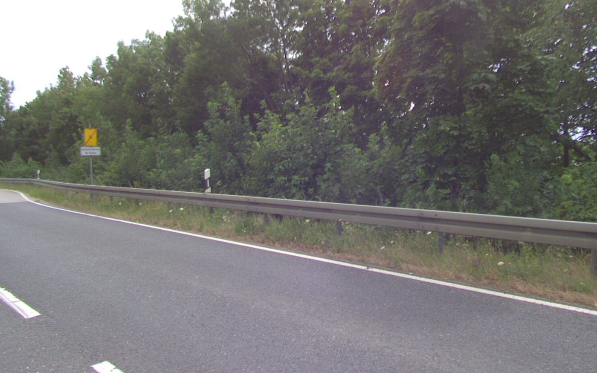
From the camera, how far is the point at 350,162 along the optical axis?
10.1m

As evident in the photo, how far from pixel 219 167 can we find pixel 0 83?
44.2 meters

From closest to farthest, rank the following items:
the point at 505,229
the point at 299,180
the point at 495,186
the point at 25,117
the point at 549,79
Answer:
the point at 505,229 → the point at 495,186 → the point at 549,79 → the point at 299,180 → the point at 25,117

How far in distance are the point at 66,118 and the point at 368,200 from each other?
132 feet

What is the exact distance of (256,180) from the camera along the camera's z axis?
12045mm

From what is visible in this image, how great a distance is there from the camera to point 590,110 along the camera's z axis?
10.9m

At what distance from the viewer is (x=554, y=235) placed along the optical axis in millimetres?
5232

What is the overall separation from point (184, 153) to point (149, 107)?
16830 millimetres

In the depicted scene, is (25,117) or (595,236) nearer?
(595,236)

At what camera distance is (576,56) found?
9979 mm

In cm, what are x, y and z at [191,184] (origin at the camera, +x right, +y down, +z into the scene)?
(-365, -6, 1458)

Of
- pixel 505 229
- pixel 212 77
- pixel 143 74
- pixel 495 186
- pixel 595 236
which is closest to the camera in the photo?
pixel 595 236

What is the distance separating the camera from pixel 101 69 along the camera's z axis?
3836cm

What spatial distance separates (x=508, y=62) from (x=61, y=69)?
5209cm

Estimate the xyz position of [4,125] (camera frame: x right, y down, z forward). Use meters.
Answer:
(-31.24, -6.36, 45.21)

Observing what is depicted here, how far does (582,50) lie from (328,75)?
26.6 feet

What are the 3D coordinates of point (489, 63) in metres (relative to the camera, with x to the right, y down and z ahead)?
(3.59, -2.25, 7.84)

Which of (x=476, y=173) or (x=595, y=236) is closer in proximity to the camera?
(x=595, y=236)

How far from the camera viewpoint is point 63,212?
13.7 meters

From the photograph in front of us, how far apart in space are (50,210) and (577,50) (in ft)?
55.9

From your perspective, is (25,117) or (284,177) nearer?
(284,177)

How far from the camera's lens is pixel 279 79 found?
79.5 ft

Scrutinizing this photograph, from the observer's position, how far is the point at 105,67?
32.0m
